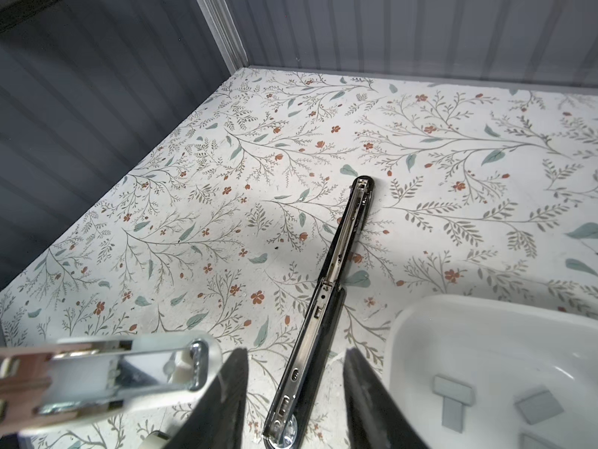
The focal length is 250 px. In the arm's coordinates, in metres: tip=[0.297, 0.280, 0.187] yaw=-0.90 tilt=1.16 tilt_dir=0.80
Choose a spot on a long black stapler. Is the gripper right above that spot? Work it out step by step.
Long black stapler: at (338, 253)
Spot straight below the gripper: (347, 402)
Error right in the image ≈ 0.010 m (measured parallel to the ground, though from here the point appears left of the landing spot)
Error up in the image ≈ 0.127 m
Image right, in the arm's axes = (cos(yaw), sin(yaw)) = (cos(-0.90), sin(-0.90)) = (0.622, -0.783)
Image up, in the arm's axes = (-sin(yaw), cos(yaw)) = (0.783, 0.622)
Move = error right * image right + error up * image up = 0.010 * (0.622, -0.783) + 0.127 * (0.783, 0.622) = (0.106, 0.071) m
Goal = tip + move = (0.297, 0.280) + (0.106, 0.071) = (0.403, 0.351) m
Length of the move = sqrt(0.106^2 + 0.071^2) = 0.128 m
Lined up (within 0.02 m)? 0.128 >= 0.02, so no
